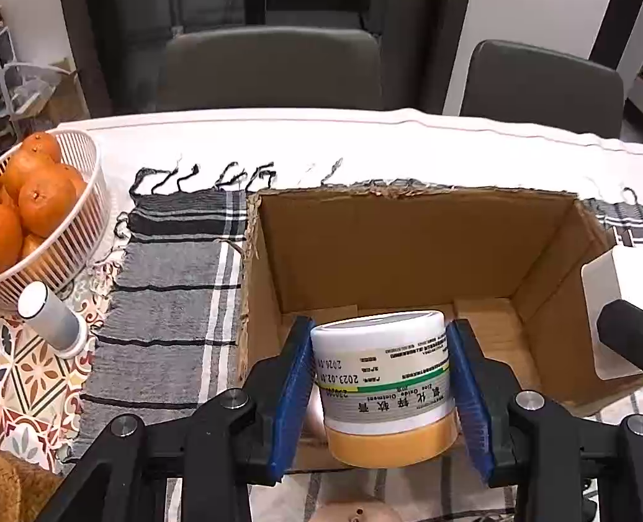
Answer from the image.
> How do the open box seen at x=417, y=258 and the spot at x=473, y=396 compare, which is closer to the camera?
The spot at x=473, y=396
> What depth would a depth sensor at the camera report for the spot at x=348, y=12? Measure in cm.
275.2 cm
> Tell me the distance between the jar seen at x=386, y=382 and the open box seen at x=417, y=258. Measure in cm.
20.0 cm
> How much distance lies between the spot at x=270, y=141 and the spot at x=177, y=213, point to point? Measure in cm.
16.8 cm
> How far away from the viewer does the jar seen at x=386, y=382 sit? Measure in cm.
9.2 cm
> dist the spot at x=254, y=390 to the spot at x=450, y=237? Measure in cm.
21.1 cm
